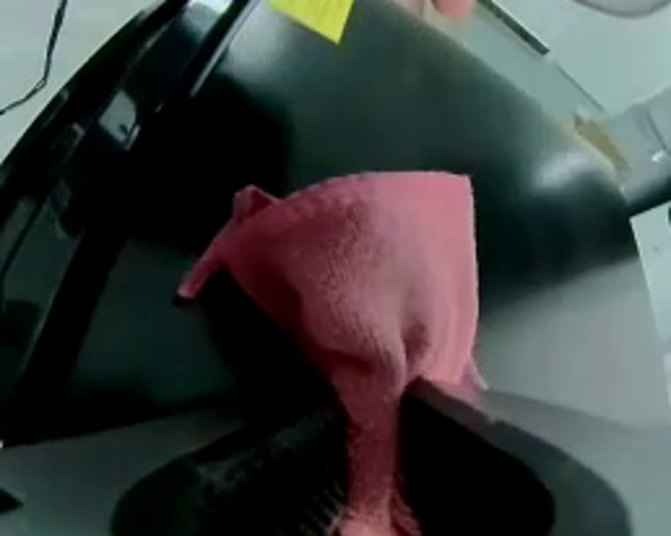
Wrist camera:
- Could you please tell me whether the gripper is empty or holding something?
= Holding something
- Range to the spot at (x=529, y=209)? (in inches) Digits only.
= 8.7
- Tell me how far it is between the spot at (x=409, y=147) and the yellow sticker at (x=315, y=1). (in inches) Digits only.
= 4.0
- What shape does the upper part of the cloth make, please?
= It spreads out like a fan above the point where it is pinched.
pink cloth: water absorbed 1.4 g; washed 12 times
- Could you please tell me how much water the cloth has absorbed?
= 1.4 g
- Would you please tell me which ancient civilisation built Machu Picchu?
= The Inca
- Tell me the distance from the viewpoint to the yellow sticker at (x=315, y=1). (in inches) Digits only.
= 7.5
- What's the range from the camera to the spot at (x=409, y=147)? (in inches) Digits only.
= 7.4
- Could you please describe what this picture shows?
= A gripper with dark jaws holds a pink cloth in front of a dark, glossy surface, with a piece of something yellow at the top edge.
